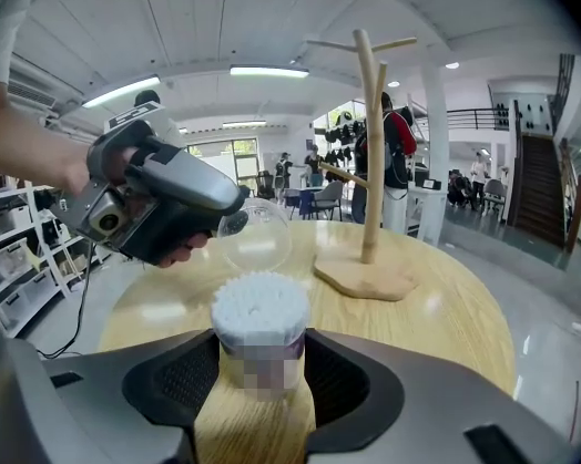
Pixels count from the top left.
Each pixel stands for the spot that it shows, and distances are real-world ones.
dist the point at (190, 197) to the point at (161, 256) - 6.8 centimetres
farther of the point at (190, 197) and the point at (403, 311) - the point at (403, 311)
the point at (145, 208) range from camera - 10.0 centimetres
